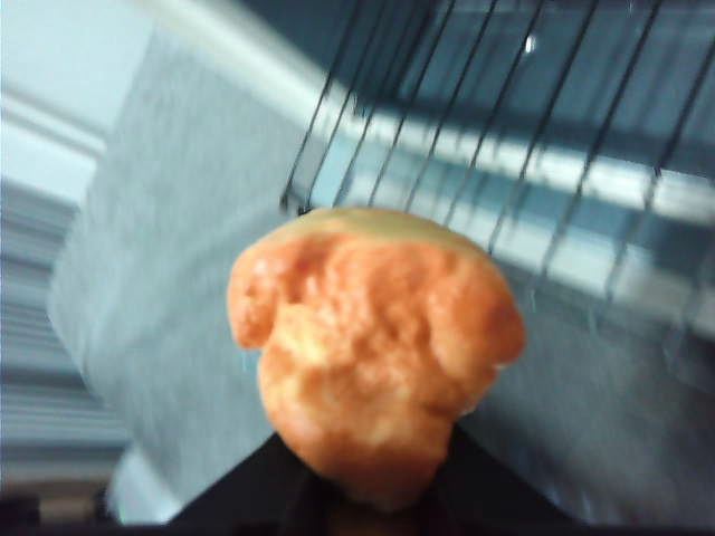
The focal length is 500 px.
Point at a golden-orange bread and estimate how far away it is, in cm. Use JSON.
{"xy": [383, 321], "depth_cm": 7.3}
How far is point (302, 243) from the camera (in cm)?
8.0
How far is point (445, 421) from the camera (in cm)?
7.6
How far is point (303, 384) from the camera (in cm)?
7.3
